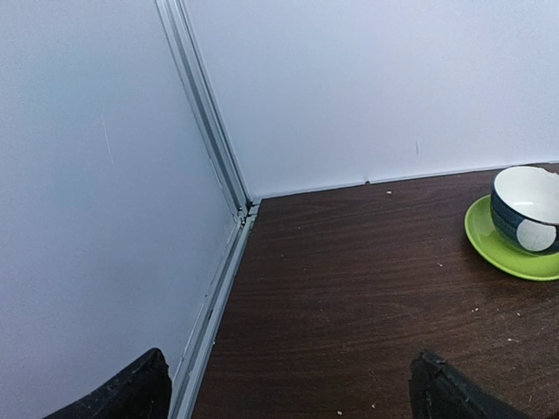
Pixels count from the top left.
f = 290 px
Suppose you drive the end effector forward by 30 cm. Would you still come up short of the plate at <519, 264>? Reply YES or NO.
NO
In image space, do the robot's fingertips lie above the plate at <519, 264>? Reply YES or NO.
NO.
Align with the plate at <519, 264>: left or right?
Should be right.
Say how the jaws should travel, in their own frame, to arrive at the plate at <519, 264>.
Move 23.5 cm right, 5.2 cm down and 13.3 cm forward.
